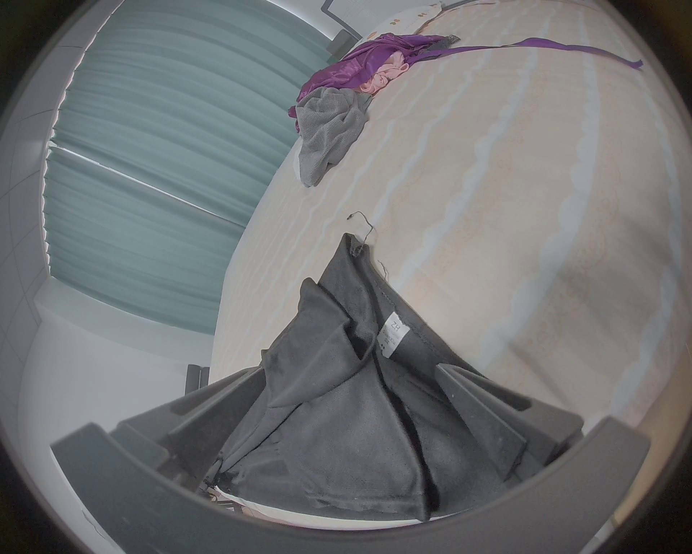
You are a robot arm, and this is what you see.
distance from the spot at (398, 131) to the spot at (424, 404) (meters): 0.287
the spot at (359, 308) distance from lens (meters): 0.147
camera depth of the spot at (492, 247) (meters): 0.095
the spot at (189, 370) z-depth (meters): 1.615
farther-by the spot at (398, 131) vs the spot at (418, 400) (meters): 0.111
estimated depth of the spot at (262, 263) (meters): 0.460
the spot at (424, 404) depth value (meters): 0.087
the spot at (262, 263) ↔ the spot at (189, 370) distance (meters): 2.255
